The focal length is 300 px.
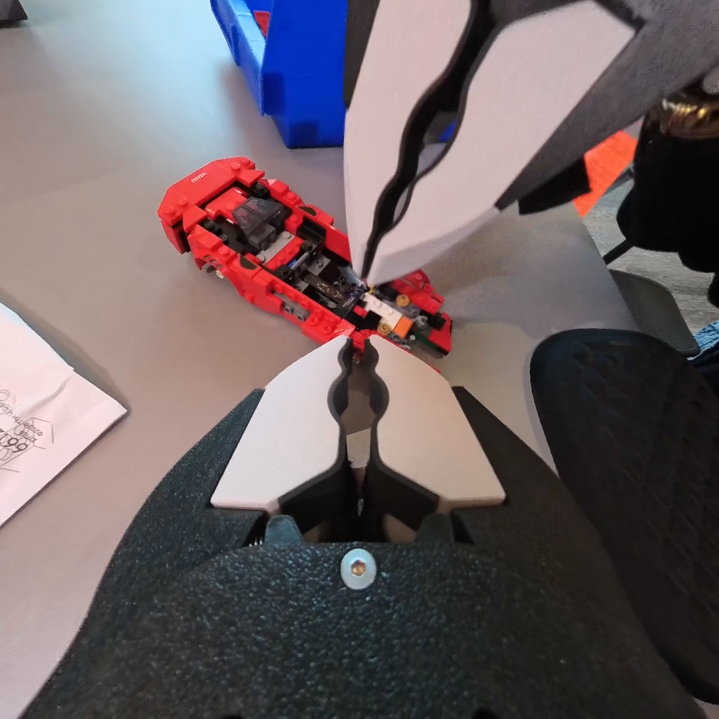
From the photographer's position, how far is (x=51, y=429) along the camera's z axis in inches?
4.89

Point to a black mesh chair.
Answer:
[622, 486]

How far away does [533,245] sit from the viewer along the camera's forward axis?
0.825ft

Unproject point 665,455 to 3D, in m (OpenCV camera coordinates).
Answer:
(0.168, 0.053, 0.166)

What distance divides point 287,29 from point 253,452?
0.229 metres

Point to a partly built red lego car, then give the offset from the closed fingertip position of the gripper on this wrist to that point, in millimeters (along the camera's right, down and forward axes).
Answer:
(249, 233), offset (-56, -56, 9)

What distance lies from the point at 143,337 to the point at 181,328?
0.058ft

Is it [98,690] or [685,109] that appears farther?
[685,109]

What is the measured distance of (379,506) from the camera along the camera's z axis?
0.077 metres

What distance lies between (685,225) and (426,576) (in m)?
0.270

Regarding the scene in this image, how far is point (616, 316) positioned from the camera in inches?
9.26

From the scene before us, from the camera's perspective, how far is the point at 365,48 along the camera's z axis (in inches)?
3.50

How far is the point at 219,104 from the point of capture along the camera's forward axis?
0.800 feet

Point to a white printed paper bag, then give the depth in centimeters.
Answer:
[46, 420], 12.4 centimeters

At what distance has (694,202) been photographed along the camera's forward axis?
0.566ft

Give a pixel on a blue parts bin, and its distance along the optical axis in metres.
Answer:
(303, 78), 0.195 metres

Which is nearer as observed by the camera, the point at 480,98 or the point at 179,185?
the point at 480,98

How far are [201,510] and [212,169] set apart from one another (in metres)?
0.174

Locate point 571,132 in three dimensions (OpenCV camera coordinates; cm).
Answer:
(5.3, -5.7, 7.6)

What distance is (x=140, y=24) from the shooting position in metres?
0.268

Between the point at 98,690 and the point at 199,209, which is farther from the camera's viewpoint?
the point at 199,209
